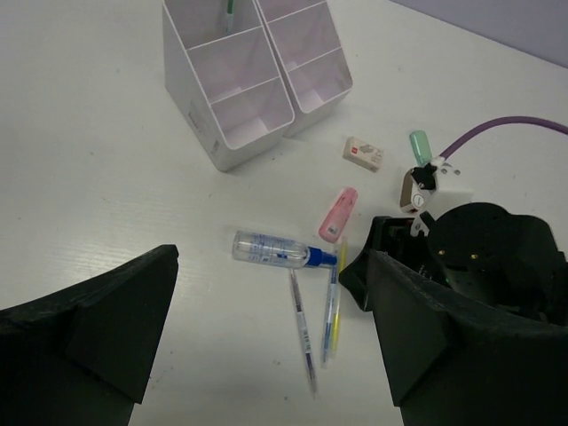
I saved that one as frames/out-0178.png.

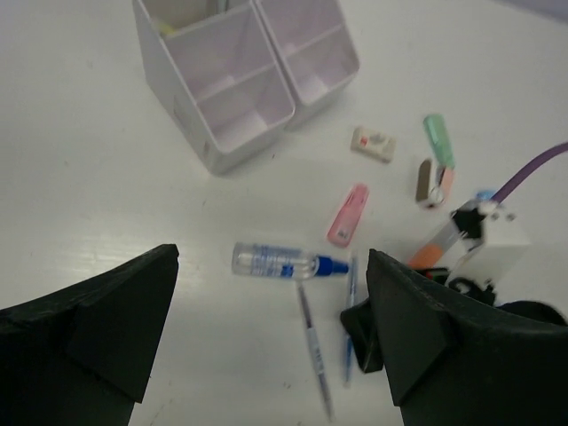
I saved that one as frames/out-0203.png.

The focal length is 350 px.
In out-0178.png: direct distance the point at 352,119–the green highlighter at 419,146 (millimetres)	115
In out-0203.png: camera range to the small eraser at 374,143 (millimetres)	443
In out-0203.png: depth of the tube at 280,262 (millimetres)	367
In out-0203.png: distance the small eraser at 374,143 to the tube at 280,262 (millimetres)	200
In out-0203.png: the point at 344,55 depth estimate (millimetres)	397
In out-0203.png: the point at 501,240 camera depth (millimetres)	257
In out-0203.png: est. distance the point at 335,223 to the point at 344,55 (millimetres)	193
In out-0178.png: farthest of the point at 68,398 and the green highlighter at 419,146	green highlighter at 419,146
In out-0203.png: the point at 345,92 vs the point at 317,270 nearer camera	point at 317,270
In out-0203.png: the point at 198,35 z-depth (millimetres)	304
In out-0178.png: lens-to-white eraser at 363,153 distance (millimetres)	496
